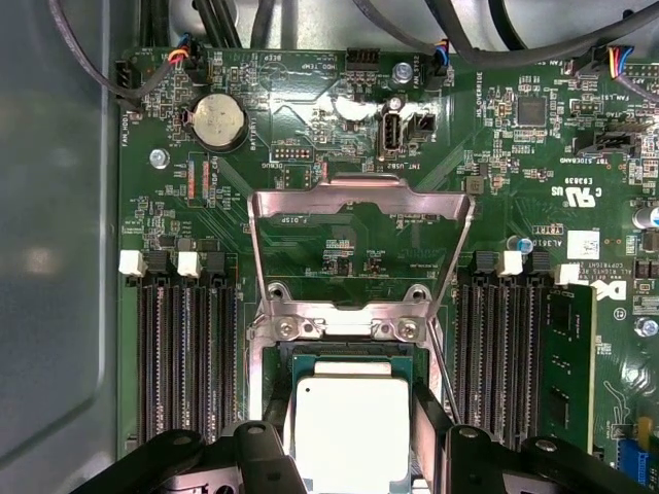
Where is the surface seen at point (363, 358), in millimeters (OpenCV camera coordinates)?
(14, 39, 154)

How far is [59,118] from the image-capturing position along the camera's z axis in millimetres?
126

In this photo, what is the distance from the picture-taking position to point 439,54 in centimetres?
14.0

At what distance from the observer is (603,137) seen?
0.150 m

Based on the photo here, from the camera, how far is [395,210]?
15.9cm

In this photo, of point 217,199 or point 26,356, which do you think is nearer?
point 26,356

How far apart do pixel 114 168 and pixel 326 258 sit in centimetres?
8.9

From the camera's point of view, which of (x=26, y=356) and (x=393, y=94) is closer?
(x=26, y=356)

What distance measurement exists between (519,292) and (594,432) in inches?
2.67

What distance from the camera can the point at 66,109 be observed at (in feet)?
0.423

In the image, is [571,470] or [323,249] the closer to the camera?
[571,470]

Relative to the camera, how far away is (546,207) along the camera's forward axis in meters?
0.162

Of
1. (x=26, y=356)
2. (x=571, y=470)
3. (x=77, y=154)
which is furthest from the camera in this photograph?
(x=77, y=154)

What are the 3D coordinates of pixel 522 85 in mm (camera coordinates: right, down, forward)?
(77, -67, 161)

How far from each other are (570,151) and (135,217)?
0.572ft

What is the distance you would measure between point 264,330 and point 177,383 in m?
0.039

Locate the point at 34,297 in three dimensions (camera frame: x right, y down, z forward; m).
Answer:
(-0.085, 0.012, 0.116)

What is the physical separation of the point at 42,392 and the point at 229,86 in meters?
0.123

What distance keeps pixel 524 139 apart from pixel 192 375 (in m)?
0.160

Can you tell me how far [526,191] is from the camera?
161 millimetres

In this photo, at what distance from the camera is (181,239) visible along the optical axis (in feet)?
0.521

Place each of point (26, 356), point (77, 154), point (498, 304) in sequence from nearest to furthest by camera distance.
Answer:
point (26, 356), point (77, 154), point (498, 304)

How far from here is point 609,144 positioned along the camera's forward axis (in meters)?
0.154
